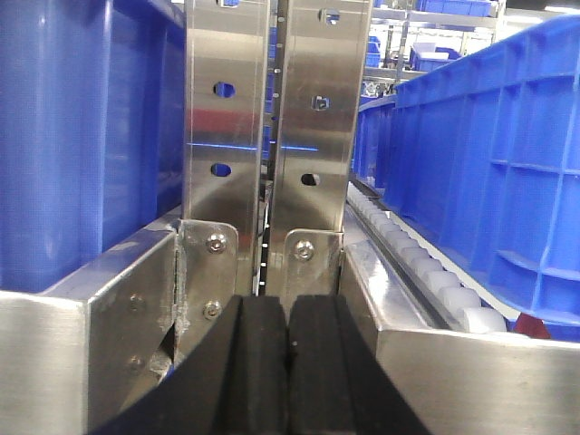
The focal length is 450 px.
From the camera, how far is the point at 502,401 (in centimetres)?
18.5

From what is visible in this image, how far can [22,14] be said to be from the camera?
0.193 meters

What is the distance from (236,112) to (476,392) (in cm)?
19.3

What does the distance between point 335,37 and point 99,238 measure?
0.178m

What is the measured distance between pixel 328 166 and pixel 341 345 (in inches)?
8.12

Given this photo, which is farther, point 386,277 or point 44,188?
point 386,277

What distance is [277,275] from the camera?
295mm

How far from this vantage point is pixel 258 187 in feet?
0.922

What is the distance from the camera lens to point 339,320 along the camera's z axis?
0.093 meters

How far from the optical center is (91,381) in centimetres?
18.4

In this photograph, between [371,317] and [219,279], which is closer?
[371,317]

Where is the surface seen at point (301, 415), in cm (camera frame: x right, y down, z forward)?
(0.3, 3.2, 6.7)

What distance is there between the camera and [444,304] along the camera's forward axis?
0.321 metres

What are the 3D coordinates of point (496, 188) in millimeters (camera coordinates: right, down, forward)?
(149, -7, 311)

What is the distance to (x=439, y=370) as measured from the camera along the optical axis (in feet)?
0.609

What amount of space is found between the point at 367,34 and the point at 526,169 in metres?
0.125

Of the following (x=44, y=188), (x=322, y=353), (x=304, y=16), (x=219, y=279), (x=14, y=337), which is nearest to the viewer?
(x=322, y=353)

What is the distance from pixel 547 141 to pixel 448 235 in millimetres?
121

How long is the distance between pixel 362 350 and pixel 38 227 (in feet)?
0.617

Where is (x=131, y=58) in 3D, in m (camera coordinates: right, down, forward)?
(-0.090, -0.085, 0.274)

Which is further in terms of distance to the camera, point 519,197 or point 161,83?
point 161,83

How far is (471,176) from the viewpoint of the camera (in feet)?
1.157

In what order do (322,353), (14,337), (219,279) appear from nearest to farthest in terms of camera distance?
(322,353) → (14,337) → (219,279)
